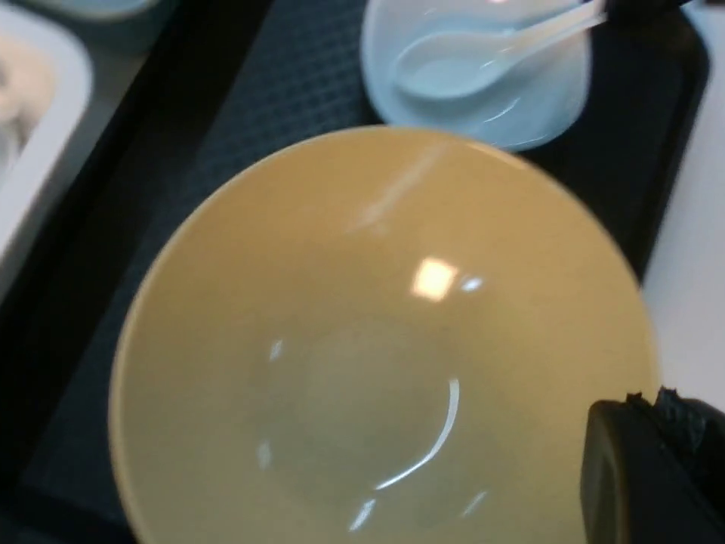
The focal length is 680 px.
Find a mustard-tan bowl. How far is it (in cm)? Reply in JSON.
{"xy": [358, 341], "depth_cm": 36.6}
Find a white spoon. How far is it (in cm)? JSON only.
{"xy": [448, 69], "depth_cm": 41.3}
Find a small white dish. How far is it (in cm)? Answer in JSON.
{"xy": [547, 97], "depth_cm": 40.8}
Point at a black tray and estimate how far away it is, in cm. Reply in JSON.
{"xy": [267, 83], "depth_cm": 41.1}
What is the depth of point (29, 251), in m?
0.361
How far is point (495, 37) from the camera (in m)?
0.418
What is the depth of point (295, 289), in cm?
35.8
